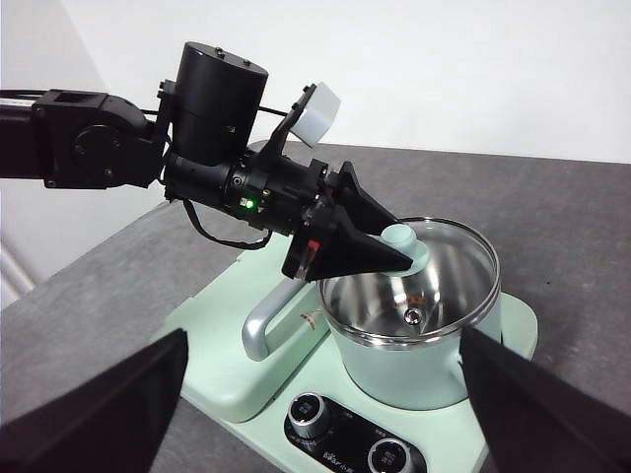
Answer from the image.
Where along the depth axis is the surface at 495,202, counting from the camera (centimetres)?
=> 67.1 cm
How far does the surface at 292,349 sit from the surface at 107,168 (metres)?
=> 0.236 m
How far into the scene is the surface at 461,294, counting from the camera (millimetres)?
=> 399 mm
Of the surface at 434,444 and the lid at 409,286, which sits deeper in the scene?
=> the lid at 409,286
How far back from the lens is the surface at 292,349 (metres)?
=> 0.438 m
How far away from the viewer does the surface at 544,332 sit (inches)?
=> 18.5 in
